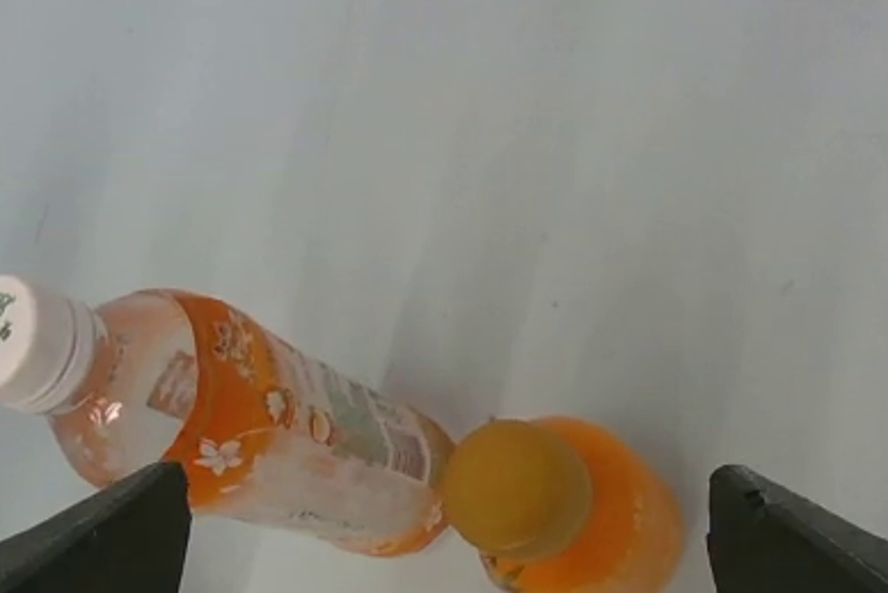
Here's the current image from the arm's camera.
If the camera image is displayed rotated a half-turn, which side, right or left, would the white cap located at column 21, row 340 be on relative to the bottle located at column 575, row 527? right
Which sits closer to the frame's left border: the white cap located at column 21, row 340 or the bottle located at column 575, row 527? the white cap
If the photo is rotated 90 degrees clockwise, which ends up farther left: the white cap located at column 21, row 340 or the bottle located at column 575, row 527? the bottle
